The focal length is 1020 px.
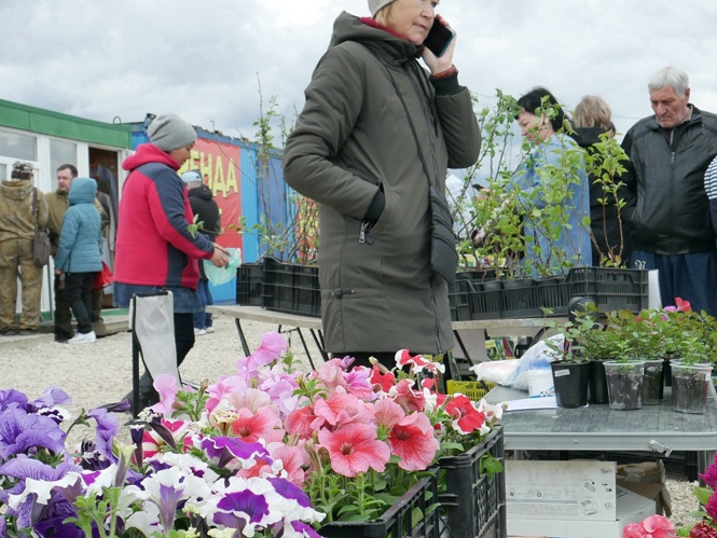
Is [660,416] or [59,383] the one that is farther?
[59,383]

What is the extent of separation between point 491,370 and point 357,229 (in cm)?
94

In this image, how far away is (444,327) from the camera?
2907 mm

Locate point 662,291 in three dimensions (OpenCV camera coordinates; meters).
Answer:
(1.53, 0.11, 5.04)

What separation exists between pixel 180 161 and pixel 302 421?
427cm

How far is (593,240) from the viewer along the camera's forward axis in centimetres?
532

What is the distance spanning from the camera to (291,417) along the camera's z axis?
1.51 meters

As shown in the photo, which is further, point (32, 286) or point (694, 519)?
point (32, 286)

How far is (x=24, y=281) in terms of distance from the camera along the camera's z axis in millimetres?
11039

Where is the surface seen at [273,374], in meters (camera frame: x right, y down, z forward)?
(-0.15, 0.18, 1.80)

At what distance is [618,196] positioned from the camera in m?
5.20

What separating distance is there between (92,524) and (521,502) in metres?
1.77

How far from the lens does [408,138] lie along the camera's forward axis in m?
2.85

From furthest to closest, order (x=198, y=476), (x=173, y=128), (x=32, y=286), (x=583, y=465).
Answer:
(x=32, y=286)
(x=173, y=128)
(x=583, y=465)
(x=198, y=476)

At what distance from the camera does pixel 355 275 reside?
2778mm

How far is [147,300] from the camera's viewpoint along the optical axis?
5272 mm

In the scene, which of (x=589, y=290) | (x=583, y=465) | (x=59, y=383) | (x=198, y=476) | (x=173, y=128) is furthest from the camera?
(x=59, y=383)

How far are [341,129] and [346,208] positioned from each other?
0.22 meters

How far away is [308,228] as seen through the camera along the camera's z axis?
5805mm

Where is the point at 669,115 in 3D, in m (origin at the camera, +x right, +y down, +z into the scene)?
(1.51, -0.75, 4.87)

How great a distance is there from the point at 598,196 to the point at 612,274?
1054 millimetres

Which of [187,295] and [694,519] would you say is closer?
[694,519]

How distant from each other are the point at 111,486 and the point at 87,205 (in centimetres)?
950
